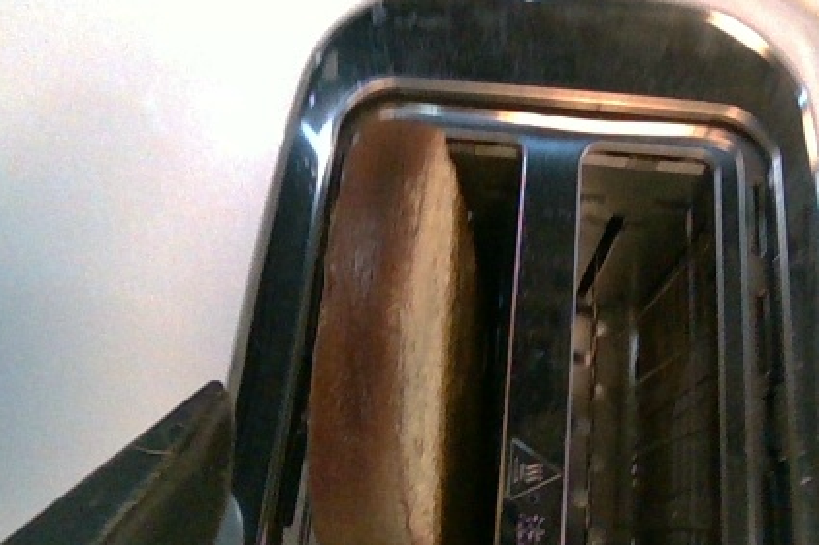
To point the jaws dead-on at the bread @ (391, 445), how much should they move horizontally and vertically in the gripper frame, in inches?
1.0 inches to the left / 1.5 inches down.

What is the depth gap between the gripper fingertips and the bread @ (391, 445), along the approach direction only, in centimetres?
3.1 centimetres.

